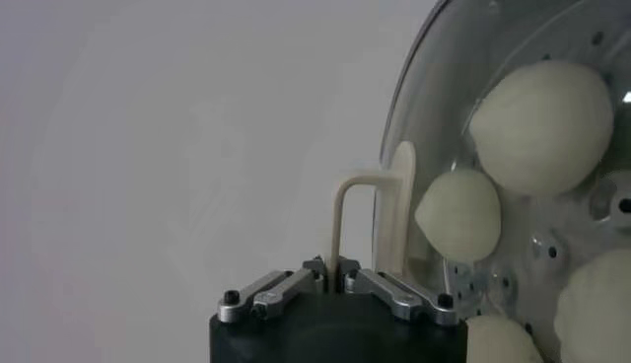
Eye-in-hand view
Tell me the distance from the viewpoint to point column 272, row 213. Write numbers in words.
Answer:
twenty-one inches
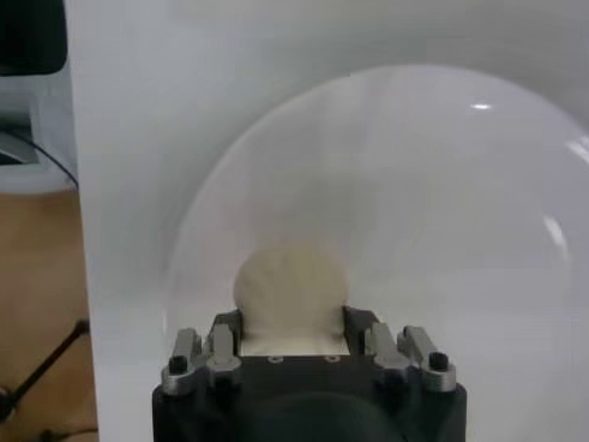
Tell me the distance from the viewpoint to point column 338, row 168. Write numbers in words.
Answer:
ten inches
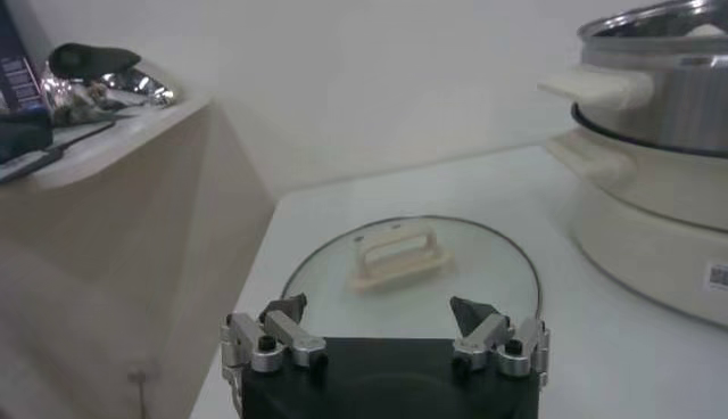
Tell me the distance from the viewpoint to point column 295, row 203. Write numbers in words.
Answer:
twenty-six inches
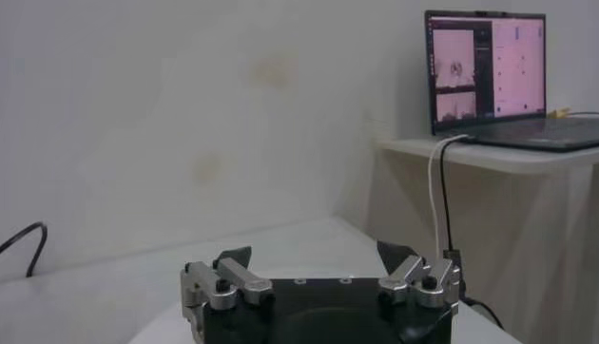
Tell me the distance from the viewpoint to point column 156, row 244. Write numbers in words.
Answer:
twenty-four inches
